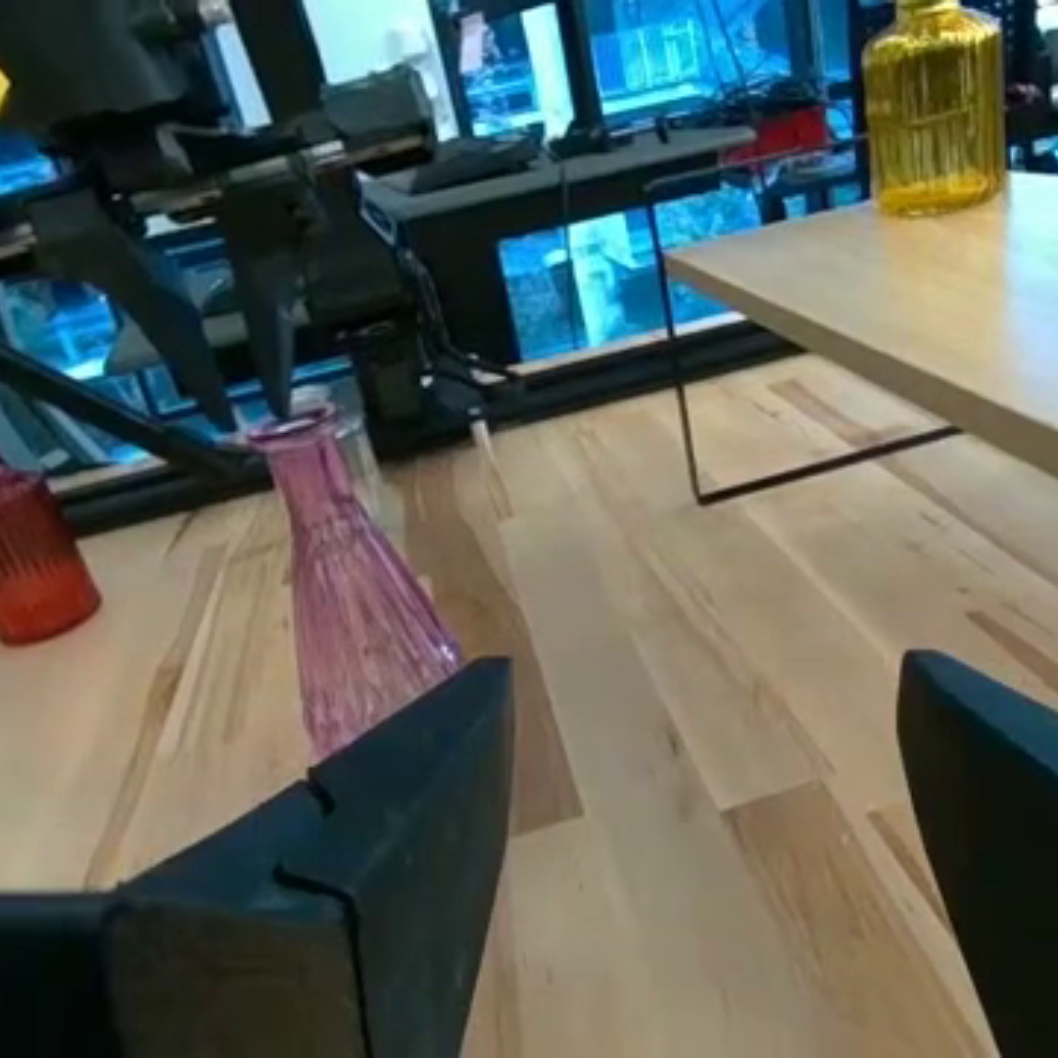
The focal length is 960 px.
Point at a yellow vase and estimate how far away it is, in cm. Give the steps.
Position in the image: (933, 57)
Endpoints: (868, 107), (1003, 107)
Size in the image = 1003 - 868 = 135 px
Physical size ≈ 6.0 cm
Depth = focal length * physical size / size in the image = 960 * 6.0 / 135 = 42.7 cm
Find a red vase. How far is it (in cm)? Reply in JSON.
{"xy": [4, 530], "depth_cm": 53.0}
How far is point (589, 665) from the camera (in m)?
0.43
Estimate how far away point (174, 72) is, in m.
0.28
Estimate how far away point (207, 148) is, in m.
0.31
